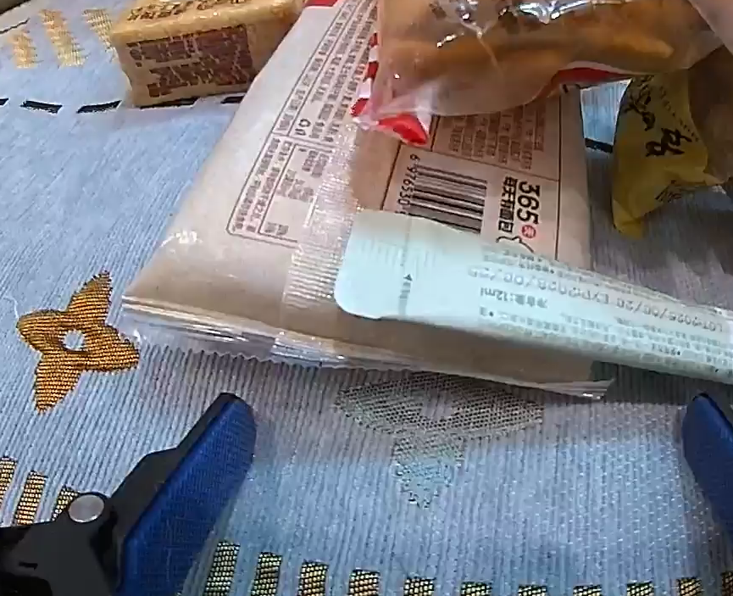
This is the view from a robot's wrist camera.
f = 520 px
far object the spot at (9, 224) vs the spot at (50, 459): The spot at (9, 224).
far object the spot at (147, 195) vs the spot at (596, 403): The spot at (147, 195).
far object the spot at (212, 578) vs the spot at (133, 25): The spot at (133, 25).
